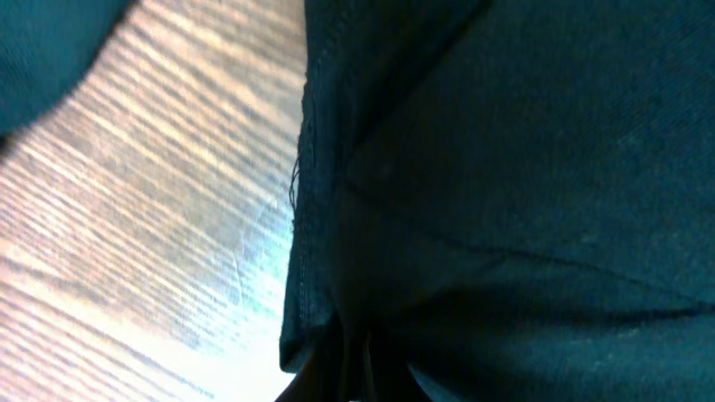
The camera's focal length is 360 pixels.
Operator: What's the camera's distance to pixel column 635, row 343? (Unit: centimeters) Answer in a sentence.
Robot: It's roughly 9.7 centimetres from the lens.
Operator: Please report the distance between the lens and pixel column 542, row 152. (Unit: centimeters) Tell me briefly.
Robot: Around 8.9 centimetres.
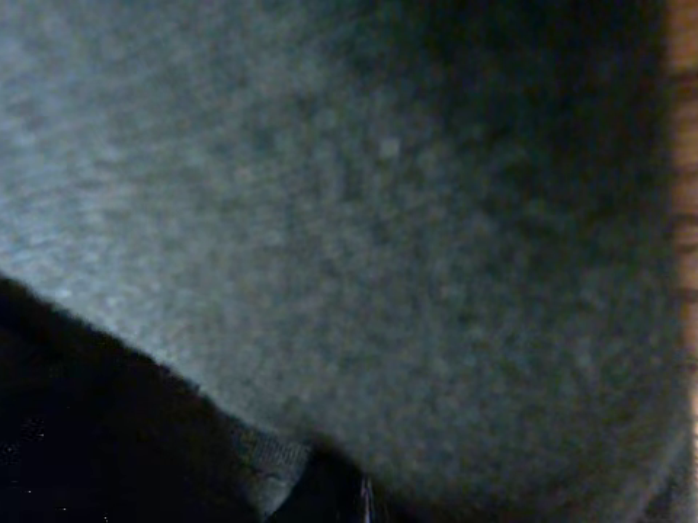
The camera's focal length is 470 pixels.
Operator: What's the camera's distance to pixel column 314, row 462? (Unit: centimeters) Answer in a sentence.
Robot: It's roughly 6.9 centimetres from the lens.
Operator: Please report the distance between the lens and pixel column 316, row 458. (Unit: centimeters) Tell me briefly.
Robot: Around 7.1 centimetres.
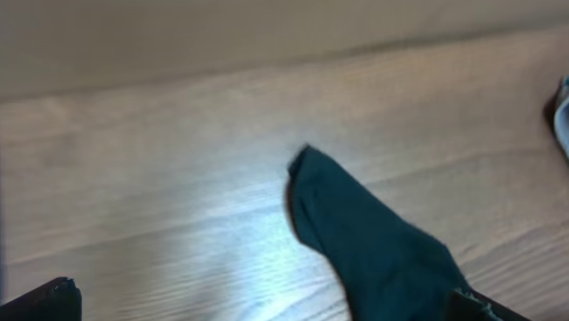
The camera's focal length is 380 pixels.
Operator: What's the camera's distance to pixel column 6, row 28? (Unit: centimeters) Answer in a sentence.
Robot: It's roughly 26.8 centimetres from the lens.
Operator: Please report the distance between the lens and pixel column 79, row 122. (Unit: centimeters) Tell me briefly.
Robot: Around 38.9 centimetres.
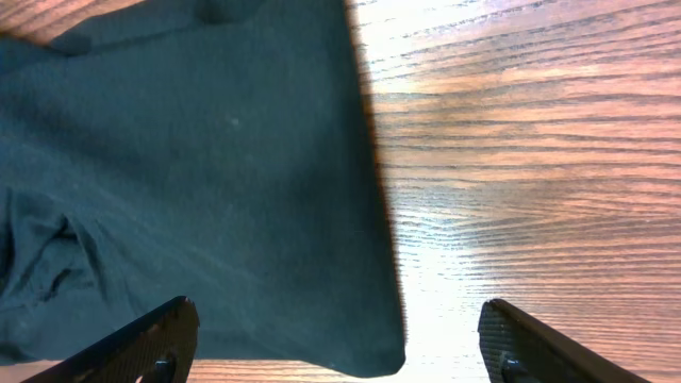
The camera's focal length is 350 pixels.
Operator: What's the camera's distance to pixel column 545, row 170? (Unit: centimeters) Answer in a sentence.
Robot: It's roughly 16.4 centimetres from the lens.
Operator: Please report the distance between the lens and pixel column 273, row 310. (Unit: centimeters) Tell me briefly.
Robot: Around 22.0 centimetres.
